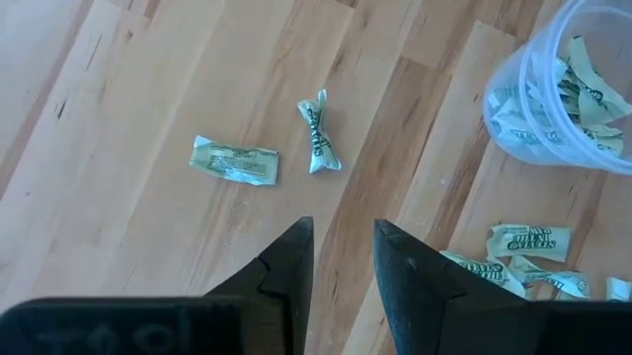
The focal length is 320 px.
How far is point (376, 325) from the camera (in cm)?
23.4
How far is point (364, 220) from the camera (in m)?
0.24
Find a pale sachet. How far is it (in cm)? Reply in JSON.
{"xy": [518, 240], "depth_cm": 23.7}
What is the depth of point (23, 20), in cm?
22.9
